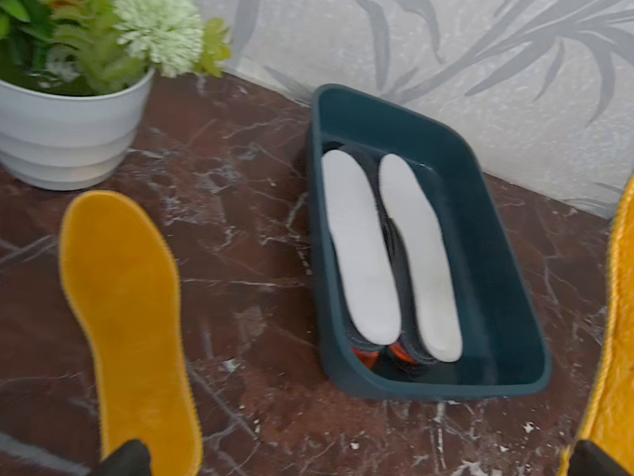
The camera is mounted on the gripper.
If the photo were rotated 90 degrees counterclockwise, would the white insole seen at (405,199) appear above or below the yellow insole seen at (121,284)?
Above.
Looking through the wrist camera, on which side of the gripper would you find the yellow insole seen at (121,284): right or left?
Left.
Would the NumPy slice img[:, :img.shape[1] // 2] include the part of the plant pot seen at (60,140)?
Yes.
